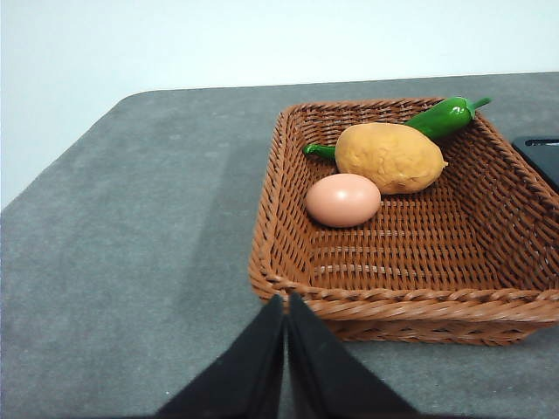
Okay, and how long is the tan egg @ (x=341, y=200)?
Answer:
~0.060 m.
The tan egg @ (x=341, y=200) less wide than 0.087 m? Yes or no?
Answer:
Yes.
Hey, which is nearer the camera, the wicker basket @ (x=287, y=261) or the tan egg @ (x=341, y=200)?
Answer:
The wicker basket.
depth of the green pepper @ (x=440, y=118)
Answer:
~0.370 m.
